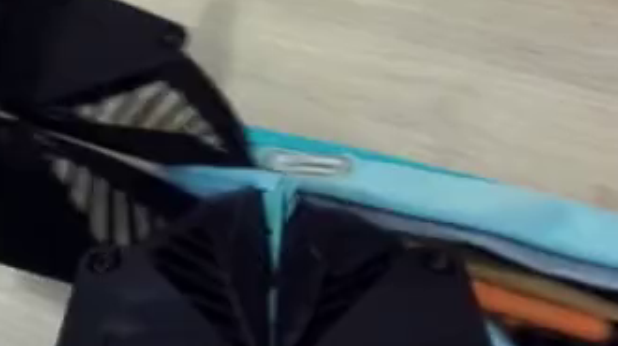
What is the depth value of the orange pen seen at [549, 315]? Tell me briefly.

About 25cm from the camera.

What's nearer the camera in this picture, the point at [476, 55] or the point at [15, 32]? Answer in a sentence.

The point at [15, 32] is in front.

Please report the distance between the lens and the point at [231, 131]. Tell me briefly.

Around 23cm.

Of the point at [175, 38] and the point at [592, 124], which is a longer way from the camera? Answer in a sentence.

The point at [592, 124] is more distant.

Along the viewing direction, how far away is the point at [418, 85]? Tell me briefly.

33cm from the camera.

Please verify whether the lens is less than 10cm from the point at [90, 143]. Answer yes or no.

no

